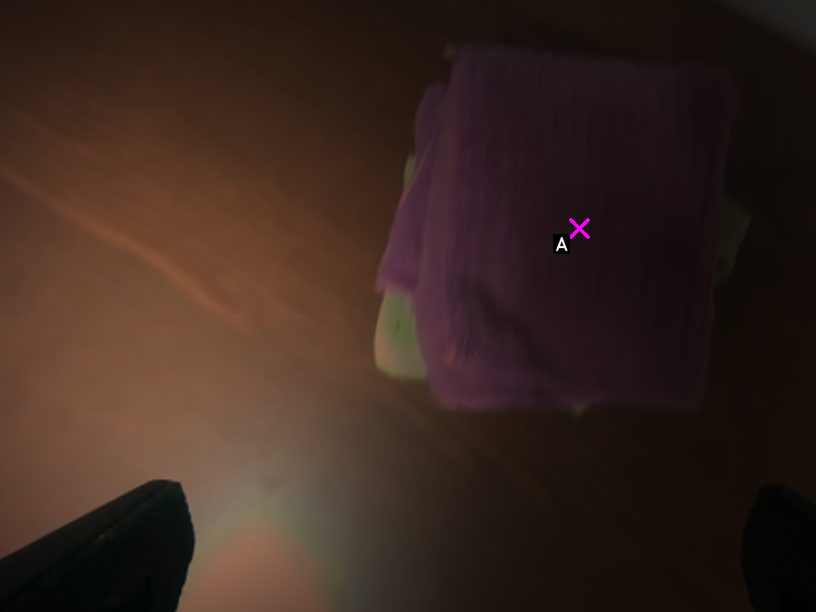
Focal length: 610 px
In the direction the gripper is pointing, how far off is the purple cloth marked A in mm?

192 millimetres

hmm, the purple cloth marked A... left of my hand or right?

Right

